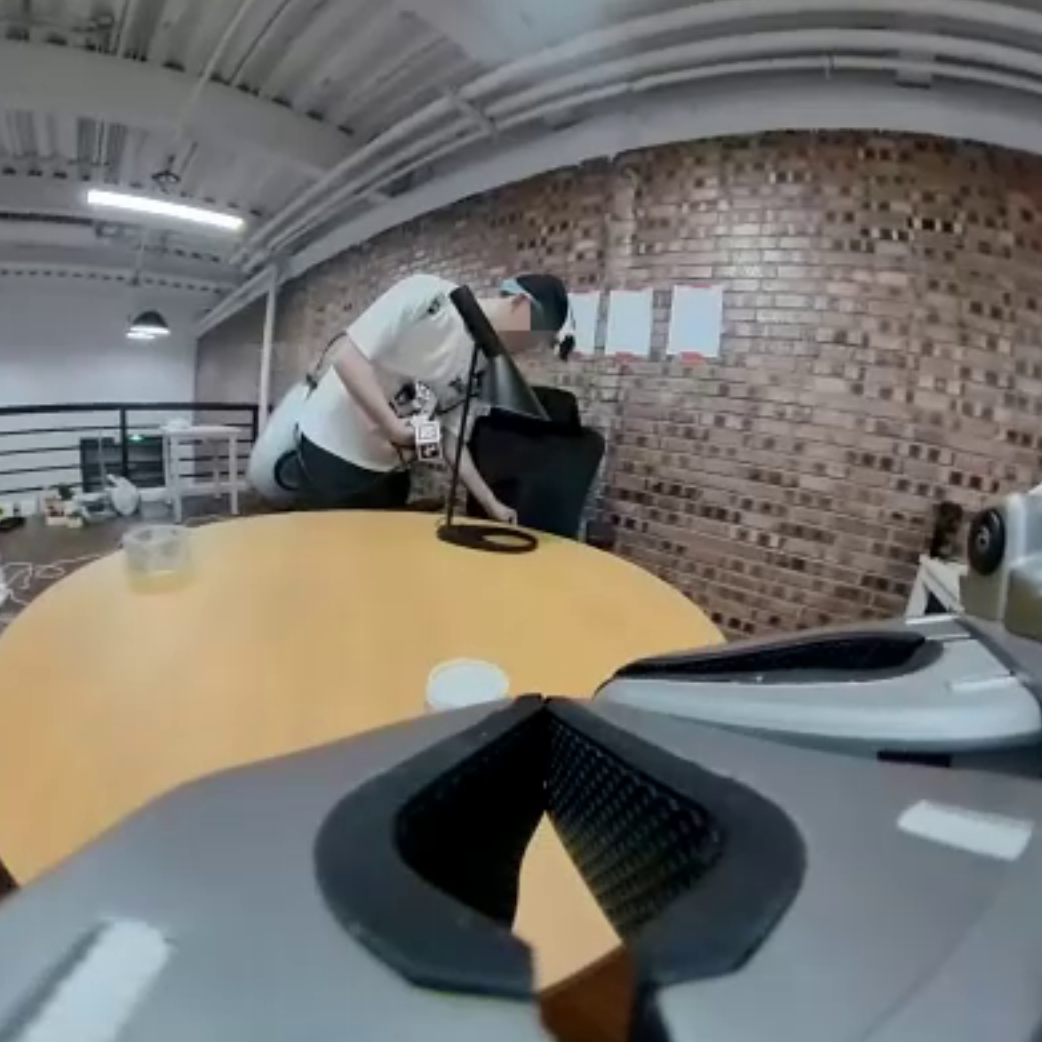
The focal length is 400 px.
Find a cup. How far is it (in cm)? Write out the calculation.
Location: (467, 683)
Edges: (428, 688), (507, 677)
Apparent size = sqrt((507 - 428)**2 + (688 - 677)**2) = 80 px
Real size ~ 5.6 cm
Depth = focal length * real size / apparent size = 400 * 5.6 / 80 = 28.0 cm
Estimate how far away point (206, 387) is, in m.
4.572
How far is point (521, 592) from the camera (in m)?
0.633
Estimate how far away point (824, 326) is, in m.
1.270
